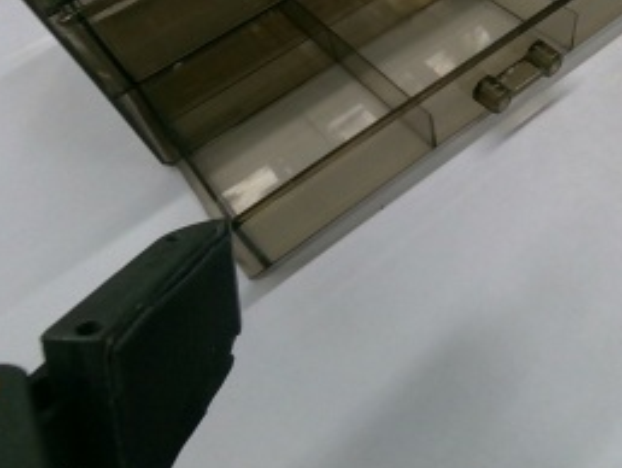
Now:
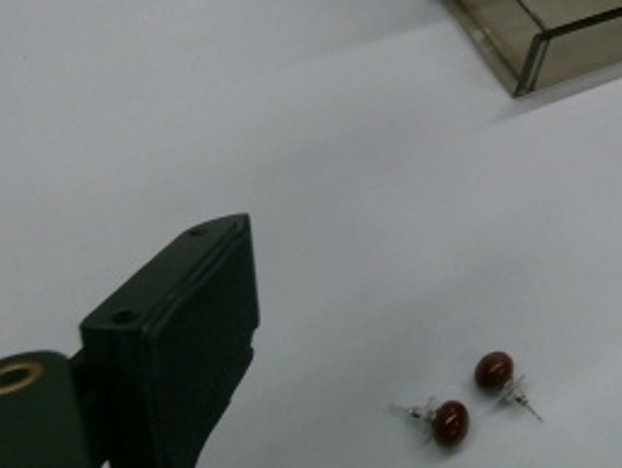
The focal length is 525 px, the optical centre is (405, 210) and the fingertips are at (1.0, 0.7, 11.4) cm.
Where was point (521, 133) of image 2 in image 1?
[263, 323]
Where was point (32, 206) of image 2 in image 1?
out of view
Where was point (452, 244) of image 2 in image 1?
out of view
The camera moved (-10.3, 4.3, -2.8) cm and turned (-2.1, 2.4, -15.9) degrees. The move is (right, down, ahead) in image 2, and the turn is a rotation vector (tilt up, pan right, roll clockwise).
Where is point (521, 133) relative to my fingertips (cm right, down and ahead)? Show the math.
Match in image 1: (263, 323)
Lens distortion: small
Without the rotation = (263, 323) rotated by (2.1, -2.4, 15.9) degrees = (217, 258)
Parallax in x = 217 − 521 = -304 px
Pixels from centre = 217 − 405 = -188 px
Depth = (focal length × move right − pixels from centre × move ahead) / parallax = (525 × (-10.3) − (-188) × (-2.8)) / (-304) = (-5407.5 − 526.4) / (-304) = -5933.9 / (-304) = 19.5 cm
Right of the camera = (x − centre x) × depth / focal length = (521 − 405) × 19.5 / 525 = 4.3 cm
Down from the camera = (y − centre y) × depth / focal length = (133 − 210) × 19.5 / 525 = -2.9 cm
From the fingertips = (right, down, depth) − fingertips = (4.3, -2.9, 19.5) − (1.0, 0.7, 11.4) = (3.3, -3.6, 8.1) cm
Is that point where the fingertips would close? no
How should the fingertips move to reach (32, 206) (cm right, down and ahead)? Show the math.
Match in image 1: out of view, so can't triangulate
Depth by eye ≈ 16.9 cm
Right of the camera = (x − centre x) × depth / focal length = (32 − 405) × 16.9 / 525 = -12.0 cm
Down from the camera = (y − centre y) × depth / focal length = (206 − 210) × 16.9 / 525 = -0.1 cm
From the fingertips = (right, down, depth) − fingertips = (-12.0, -0.1, 16.9) − (1.0, 0.7, 11.4) = (-13.0, -0.8, 5.5) cm
Is that point where the fingertips would close? no
